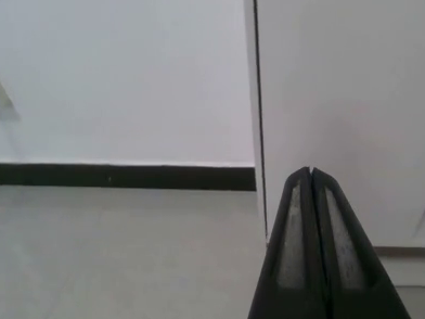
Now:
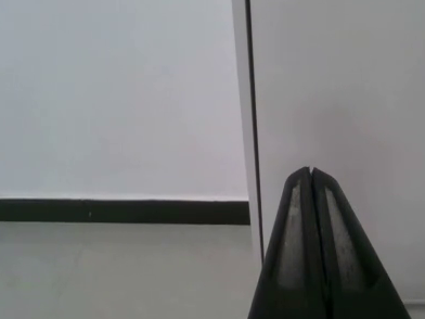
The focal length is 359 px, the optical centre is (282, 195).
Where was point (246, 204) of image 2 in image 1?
[252, 171]
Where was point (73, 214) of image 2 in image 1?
[94, 178]
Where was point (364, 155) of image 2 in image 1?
[350, 94]
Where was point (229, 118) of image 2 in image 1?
[237, 87]
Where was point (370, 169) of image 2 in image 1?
[354, 107]
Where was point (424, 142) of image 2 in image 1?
[397, 82]
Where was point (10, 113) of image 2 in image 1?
[44, 81]
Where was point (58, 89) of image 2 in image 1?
[88, 59]
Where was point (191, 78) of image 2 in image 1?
[205, 49]
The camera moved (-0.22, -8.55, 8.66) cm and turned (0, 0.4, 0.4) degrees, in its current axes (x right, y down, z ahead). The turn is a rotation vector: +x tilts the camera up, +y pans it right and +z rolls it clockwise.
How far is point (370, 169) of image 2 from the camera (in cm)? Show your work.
Same point in image 1: (354, 107)
Lens distortion: small
Corrected for the turn = (354, 107) rotated by (0, -0.4, -0.4) degrees = (351, 107)
Parallax in y = 107 - 169 = -62 px
Pixels from centre = 107 - 195 = -88 px
Depth = (focal length × move down - pixels from centre × move ahead) / parallax = (359 × (-8.55) - (-88) × 8.66) / (-62) = (-3069.45 - (-762.08)) / (-62) = -2307.37 / (-62) = 37.2 cm
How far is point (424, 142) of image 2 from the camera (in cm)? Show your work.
Same point in image 1: (397, 82)
Lens distortion: small
Corrected for the turn = (397, 82) rotated by (0, -0.4, -0.4) degrees = (393, 81)
Parallax in y = 81 - 142 = -61 px
Pixels from centre = 81 - 195 = -114 px
Depth = (focal length × move down - pixels from centre × move ahead) / parallax = (359 × (-8.55) - (-114) × 8.66) / (-61) = (-3069.45 - (-987.24)) / (-61) = -2082.21 / (-61) = 34.1 cm
